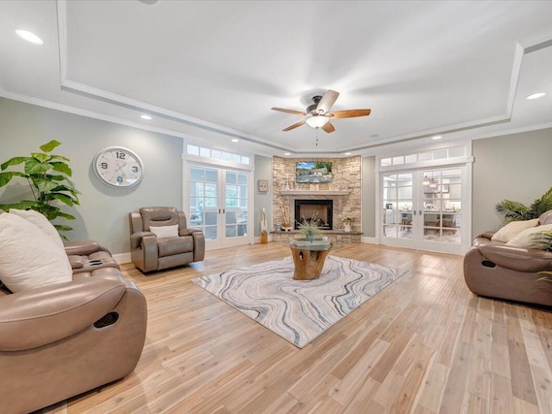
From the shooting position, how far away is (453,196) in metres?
4.91

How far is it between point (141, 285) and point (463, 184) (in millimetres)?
6065

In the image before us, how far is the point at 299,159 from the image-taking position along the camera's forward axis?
660 centimetres

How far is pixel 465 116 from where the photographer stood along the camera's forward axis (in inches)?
154

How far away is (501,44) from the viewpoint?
2.14 metres

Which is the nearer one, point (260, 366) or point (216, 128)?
point (260, 366)

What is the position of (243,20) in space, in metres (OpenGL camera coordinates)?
(-0.27, 1.54, -1.89)

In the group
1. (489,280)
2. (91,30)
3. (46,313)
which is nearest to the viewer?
(46,313)

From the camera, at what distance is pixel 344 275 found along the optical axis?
3.36 meters

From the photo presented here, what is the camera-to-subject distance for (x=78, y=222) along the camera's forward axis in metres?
3.45

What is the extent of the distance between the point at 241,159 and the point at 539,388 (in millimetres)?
5408

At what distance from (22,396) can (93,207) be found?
321 cm

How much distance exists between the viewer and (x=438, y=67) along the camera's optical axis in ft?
8.28

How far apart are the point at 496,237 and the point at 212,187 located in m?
5.05

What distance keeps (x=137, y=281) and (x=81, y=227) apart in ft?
4.67

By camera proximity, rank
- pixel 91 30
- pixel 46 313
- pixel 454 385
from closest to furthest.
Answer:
1. pixel 46 313
2. pixel 454 385
3. pixel 91 30

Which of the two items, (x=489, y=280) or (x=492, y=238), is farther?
(x=492, y=238)

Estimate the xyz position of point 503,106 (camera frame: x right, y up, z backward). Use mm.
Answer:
(3397, 1509, -3500)

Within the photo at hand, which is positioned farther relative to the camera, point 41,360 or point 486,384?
point 486,384

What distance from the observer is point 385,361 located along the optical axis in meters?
1.61

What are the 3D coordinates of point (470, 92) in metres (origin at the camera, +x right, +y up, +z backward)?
(2.56, 1.52, -3.09)

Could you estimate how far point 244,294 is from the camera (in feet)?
8.73

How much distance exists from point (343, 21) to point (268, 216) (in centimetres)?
481
